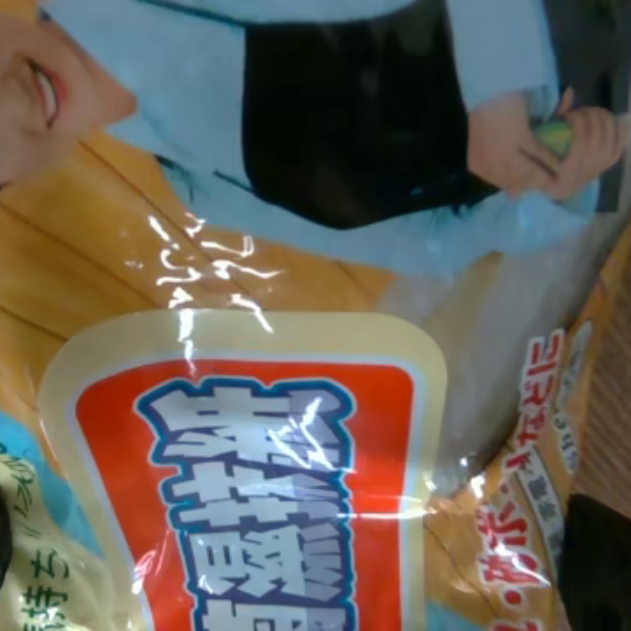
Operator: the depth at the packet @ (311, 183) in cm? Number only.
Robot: 5
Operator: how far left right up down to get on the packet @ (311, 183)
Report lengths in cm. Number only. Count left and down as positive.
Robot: [0, -6]
